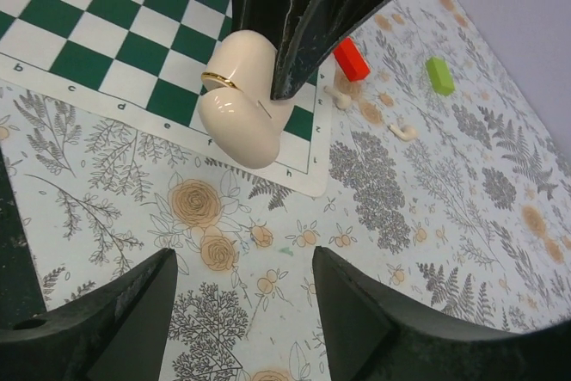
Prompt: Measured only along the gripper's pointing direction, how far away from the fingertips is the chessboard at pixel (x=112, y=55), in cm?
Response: 20.9 centimeters ahead.

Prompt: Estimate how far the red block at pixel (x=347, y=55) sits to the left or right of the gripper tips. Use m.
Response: Just about 0.113 meters right.

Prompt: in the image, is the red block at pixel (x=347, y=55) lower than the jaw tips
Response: No.

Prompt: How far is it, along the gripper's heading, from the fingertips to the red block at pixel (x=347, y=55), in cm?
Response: Still 31.3 centimeters.

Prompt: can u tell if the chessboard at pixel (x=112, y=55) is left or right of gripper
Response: That's left.

